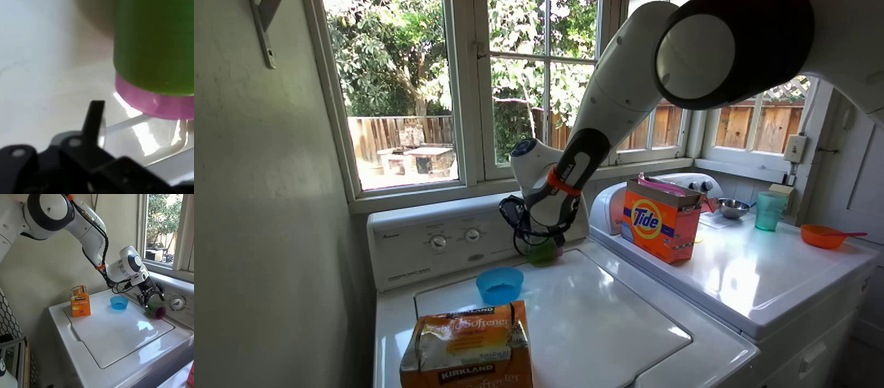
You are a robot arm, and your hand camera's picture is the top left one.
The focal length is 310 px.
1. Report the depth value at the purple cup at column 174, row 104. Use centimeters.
About 17.0 centimeters.
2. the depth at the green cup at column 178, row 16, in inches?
About 5.7 inches.
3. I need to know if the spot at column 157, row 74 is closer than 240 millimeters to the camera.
Yes.
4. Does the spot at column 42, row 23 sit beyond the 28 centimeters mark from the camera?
No.
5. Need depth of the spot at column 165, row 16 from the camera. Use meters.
About 0.145 meters.
